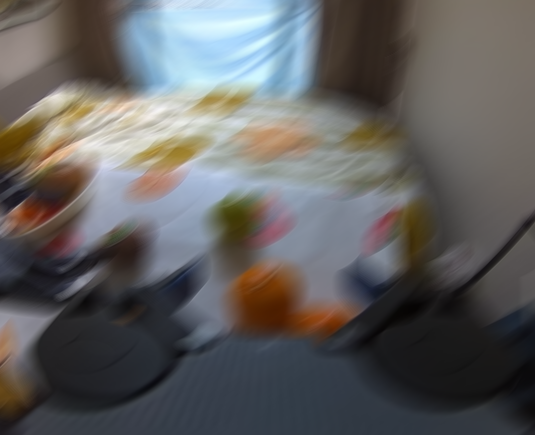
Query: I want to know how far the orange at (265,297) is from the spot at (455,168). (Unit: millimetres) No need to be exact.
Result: 833
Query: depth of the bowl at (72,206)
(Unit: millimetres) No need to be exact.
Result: 276
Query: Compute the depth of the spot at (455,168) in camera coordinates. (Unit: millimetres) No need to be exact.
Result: 680
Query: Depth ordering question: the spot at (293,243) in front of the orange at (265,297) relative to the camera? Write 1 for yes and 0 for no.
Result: 0
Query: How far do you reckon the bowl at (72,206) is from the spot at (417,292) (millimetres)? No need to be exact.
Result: 397
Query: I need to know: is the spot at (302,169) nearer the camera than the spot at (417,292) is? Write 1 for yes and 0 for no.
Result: 0
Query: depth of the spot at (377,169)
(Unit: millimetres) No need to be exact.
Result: 714
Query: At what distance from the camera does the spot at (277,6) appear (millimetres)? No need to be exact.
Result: 1131
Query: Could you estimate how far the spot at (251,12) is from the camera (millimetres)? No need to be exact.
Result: 1167
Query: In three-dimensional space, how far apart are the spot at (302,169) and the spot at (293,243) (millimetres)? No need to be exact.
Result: 483
